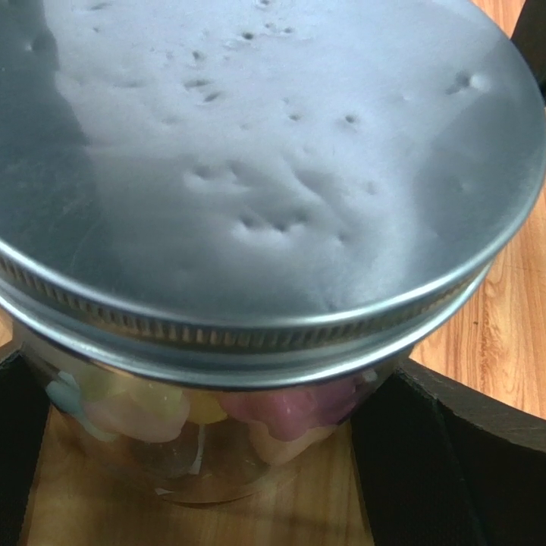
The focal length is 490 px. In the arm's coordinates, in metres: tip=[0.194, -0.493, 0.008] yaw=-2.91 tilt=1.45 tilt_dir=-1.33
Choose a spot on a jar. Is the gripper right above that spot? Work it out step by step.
Jar: pixel (236, 175)
Spot straight below the gripper: (198, 340)
Gap right in the image ≈ 0.009 m
Gap up in the image ≈ -0.022 m (measured parallel to the ground, though from here the point appears above the landing spot)
Image right, in the arm's axes = (cos(yaw), sin(yaw)) = (cos(-2.91), sin(-2.91)) = (-0.973, -0.230)
Image up, in the arm's axes = (-sin(yaw), cos(yaw)) = (0.230, -0.973)
Move = gap right × image right + gap up × image up = 0.009 × (-0.973, -0.230) + (-0.022) × (0.230, -0.973) = (-0.014, 0.019) m
New position = tip + move = (0.194, -0.493) + (-0.014, 0.019) = (0.180, -0.474) m
Length of the move = √((-0.014)² + 0.019²) = 0.024 m
Lined up (within 0.02 m)? 0.024 ≥ 0.02, so no
